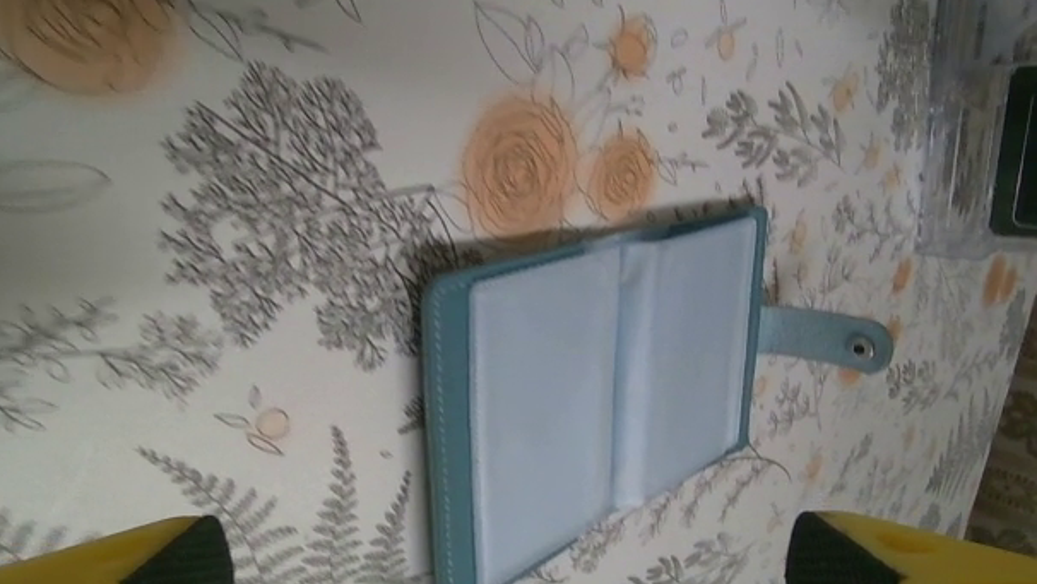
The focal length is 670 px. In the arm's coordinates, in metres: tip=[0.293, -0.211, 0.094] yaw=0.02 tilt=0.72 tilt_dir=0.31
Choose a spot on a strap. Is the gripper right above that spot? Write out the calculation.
Strap: pixel (844, 341)
Going straight down, the gripper lands at: (283, 384)
Gap right in the image ~ 0.209 m
Gap up in the image ~ -0.028 m, after correcting for the viewing angle (in raw pixels, the point is above the landing spot)
Image right, in the arm's axes = (cos(yaw), sin(yaw)) = (cos(0.02), sin(0.02)) = (1.000, 0.020)
Image up, in the arm's axes = (-sin(yaw), cos(yaw)) = (-0.020, 1.000)
Move = gap right * image right + gap up * image up = 0.209 * (1.000, 0.020) + (-0.028) * (-0.020, 1.000) = (0.210, -0.024) m
Target = tip + move = (0.293, -0.211) + (0.210, -0.024) = (0.503, -0.235) m
Distance to move = sqrt(0.210**2 + (-0.024)**2) = 0.211 m
Lined up (within 0.02 m)? 0.211 >= 0.02, so no
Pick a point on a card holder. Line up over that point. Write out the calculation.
Card holder: pixel (589, 367)
Going straight down, the gripper lands at: (283, 384)
Gap right in the image ~ 0.092 m
Gap up in the image ~ -0.016 m, after correcting for the viewing angle (in raw pixels, the point is above the landing spot)
Image right, in the arm's axes = (cos(yaw), sin(yaw)) = (cos(0.02), sin(0.02)) = (1.000, 0.020)
Image up, in the arm's axes = (-sin(yaw), cos(yaw)) = (-0.020, 1.000)
Move = gap right * image right + gap up * image up = 0.092 * (1.000, 0.020) + (-0.016) * (-0.020, 1.000) = (0.092, -0.014) m
Target = tip + move = (0.293, -0.211) + (0.092, -0.014) = (0.385, -0.225) m
Distance to move = sqrt(0.092**2 + (-0.014)**2) = 0.093 m
Lined up already (within 0.02 m)? 0.093 >= 0.02, so no
